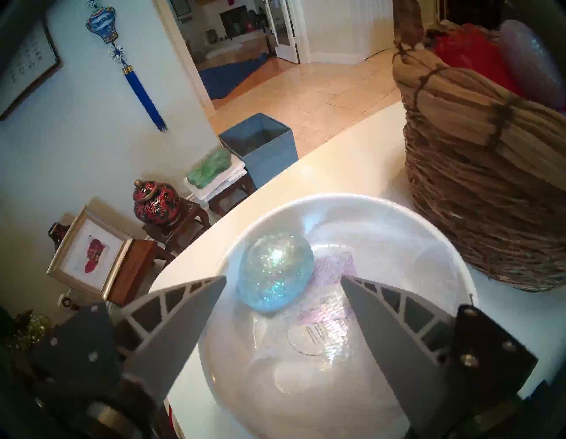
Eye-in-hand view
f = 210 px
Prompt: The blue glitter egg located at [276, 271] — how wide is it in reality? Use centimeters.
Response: roughly 4.4 cm

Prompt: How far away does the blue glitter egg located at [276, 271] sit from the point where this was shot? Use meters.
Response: roughly 0.120 m

